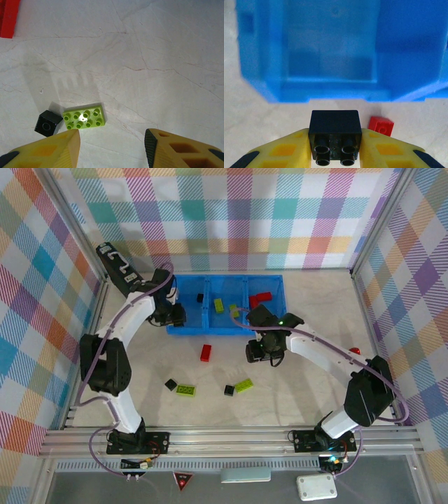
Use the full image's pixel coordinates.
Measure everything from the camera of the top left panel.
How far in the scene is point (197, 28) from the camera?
173 millimetres

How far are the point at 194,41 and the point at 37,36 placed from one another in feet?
0.725

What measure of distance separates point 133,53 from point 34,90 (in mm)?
169

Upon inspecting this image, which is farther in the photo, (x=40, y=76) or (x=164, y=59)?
(x=40, y=76)

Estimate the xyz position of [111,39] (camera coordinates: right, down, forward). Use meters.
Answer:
(0.002, -0.063, 0.190)

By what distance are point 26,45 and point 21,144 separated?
18.2 cm

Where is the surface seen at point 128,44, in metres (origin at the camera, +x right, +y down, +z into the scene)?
(0.025, -0.054, 0.189)

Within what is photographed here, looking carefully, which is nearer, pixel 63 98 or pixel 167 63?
pixel 167 63

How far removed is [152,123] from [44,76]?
184mm

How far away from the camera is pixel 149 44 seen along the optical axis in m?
0.185

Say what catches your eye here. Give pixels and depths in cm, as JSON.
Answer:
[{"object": "lime green brick", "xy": [84, 119], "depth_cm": 21.4}]

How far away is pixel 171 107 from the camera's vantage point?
0.201 meters

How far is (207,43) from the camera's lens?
0.575 ft

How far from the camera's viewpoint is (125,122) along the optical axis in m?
0.216

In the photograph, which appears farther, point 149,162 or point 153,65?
point 153,65

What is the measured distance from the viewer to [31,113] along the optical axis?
23.6cm

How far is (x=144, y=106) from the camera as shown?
20.6 centimetres

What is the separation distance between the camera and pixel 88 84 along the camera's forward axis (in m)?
0.210
